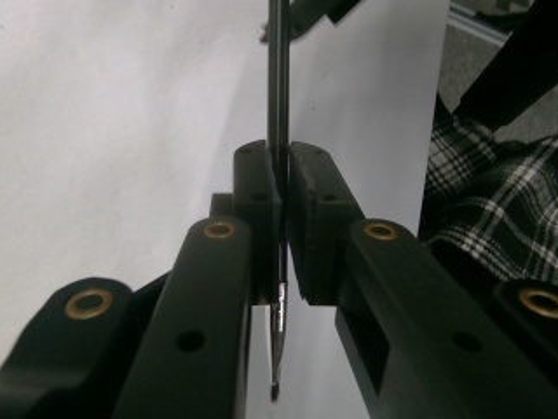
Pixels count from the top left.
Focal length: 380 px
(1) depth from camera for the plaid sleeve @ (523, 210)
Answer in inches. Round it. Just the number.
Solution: 9
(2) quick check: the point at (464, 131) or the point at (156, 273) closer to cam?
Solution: point at (156, 273)
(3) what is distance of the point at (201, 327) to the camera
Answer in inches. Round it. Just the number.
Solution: 2
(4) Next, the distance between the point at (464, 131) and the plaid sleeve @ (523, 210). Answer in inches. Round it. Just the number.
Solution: 4
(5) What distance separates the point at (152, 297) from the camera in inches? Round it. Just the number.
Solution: 3
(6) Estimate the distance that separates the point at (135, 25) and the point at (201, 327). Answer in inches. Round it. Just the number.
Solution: 7
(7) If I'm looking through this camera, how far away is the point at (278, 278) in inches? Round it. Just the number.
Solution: 4
